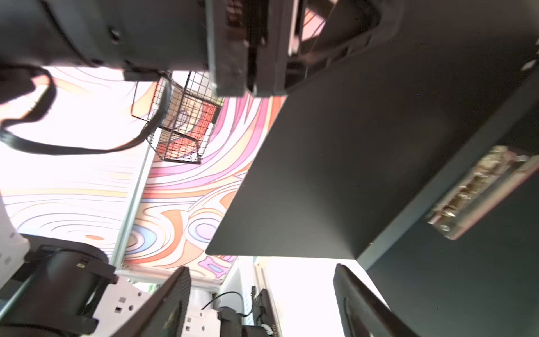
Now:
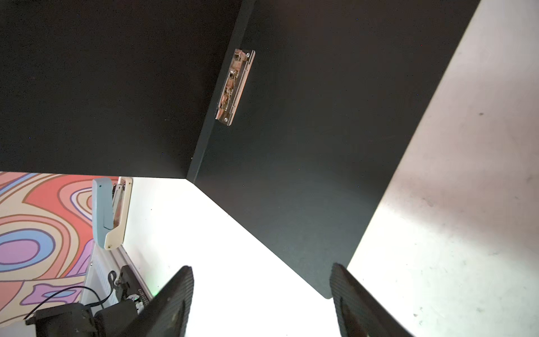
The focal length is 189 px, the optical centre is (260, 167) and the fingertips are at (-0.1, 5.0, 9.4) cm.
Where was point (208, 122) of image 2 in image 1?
[406, 215]
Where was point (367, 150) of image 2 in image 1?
out of view
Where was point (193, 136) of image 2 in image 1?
[383, 221]
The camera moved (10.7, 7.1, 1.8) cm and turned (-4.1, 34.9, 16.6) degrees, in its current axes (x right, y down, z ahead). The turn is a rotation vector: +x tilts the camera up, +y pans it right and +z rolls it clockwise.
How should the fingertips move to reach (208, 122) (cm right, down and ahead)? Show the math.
In image 1: (406, 215)
Lens distortion: small
Without the rotation = (406, 215) rotated by (4.1, -34.9, -16.6) degrees = (274, 173)
Disparity in x = 274 - 208 = 66 px
Pixels from centre = 274 - 260 = 14 px
Depth = (focal length * move right - pixels from centre * move ahead) / disparity = (189 * 10.7 - 14 * 1.8) / 66 = (2022.3 - 25.2) / 66 = 1997.1 / 66 = 30.3 cm
Right of the camera ~ -8.3 cm
Down from the camera ~ -6.7 cm
From the fingertips = (right, down, depth) - fingertips = (-8.3, -6.7, 30.3) - (-0.1, 5.0, 9.4) = (-8.2, -11.7, 20.9) cm
Between the fingers? no
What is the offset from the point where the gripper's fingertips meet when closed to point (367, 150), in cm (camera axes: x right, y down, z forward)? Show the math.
In image 1: out of view, so can't triangulate
Depth by eye ~ 17.0 cm
Right of the camera = (x - centre x) * depth / focal length = (367 - 260) * 17.0 / 189 = 9.6 cm
Down from the camera = (y - centre y) * depth / focal length = (150 - 167) * 17.0 / 189 = -1.5 cm
From the fingertips = (right, down, depth) - fingertips = (9.6, -1.5, 17.0) - (-0.1, 5.0, 9.4) = (9.7, -6.5, 7.6) cm
Between the fingers? no
